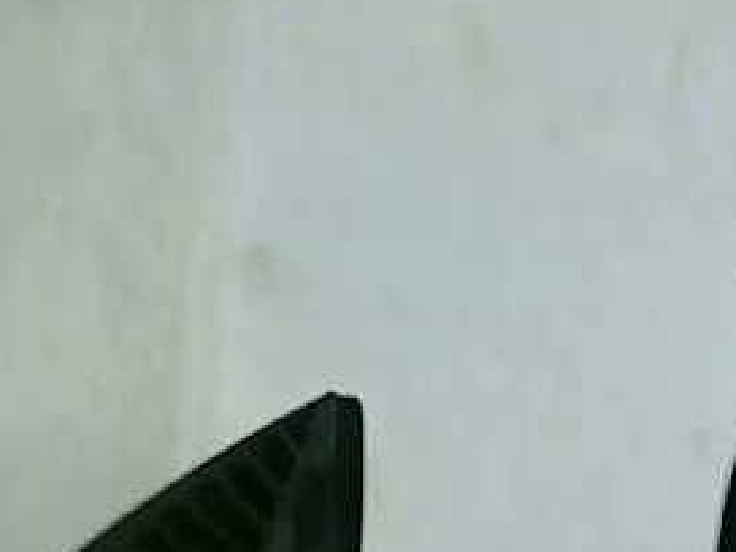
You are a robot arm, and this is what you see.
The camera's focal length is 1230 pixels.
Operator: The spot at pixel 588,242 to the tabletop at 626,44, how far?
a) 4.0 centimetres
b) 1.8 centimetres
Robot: a
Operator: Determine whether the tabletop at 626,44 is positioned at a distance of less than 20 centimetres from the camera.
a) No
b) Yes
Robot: a
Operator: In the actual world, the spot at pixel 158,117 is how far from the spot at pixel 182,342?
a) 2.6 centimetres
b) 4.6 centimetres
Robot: b
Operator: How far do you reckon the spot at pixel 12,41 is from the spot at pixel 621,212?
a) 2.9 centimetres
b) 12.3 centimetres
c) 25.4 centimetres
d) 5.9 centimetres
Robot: b
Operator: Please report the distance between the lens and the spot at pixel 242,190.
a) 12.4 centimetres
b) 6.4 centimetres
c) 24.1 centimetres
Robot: c
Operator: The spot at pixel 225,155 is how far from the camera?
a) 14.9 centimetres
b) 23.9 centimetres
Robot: b
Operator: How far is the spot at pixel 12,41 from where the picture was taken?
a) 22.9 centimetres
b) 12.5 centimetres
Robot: a
